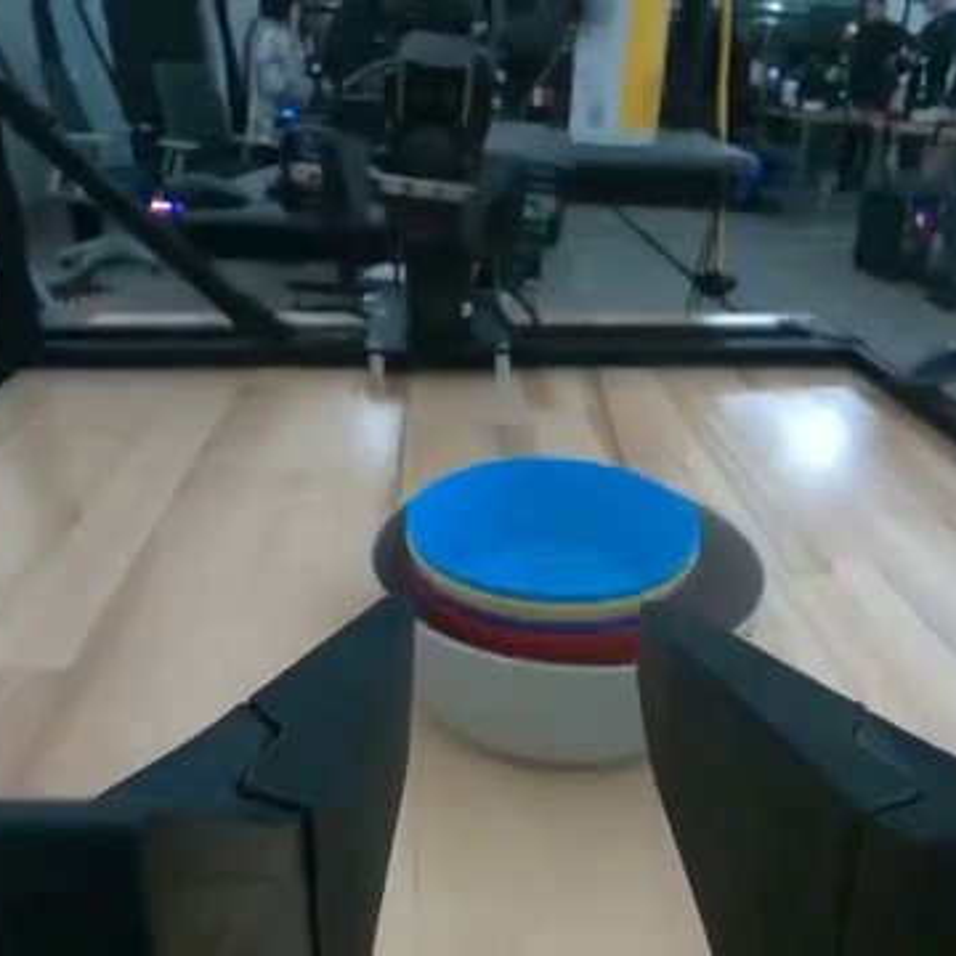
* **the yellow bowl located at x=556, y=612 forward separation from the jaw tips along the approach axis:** 17.7 cm
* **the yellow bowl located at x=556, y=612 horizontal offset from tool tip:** Right: 2.3 cm
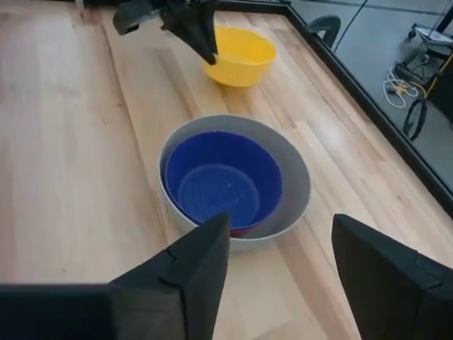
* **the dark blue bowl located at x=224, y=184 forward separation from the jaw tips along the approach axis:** 23.2 cm
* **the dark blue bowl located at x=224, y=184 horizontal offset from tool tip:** Left: 5.1 cm
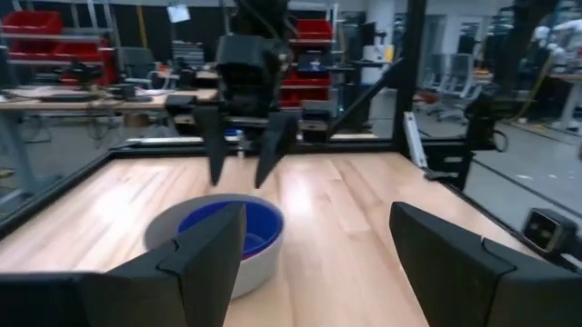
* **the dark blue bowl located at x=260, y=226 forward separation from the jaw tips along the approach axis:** 23.3 cm
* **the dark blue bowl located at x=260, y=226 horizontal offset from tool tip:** Left: 5.3 cm
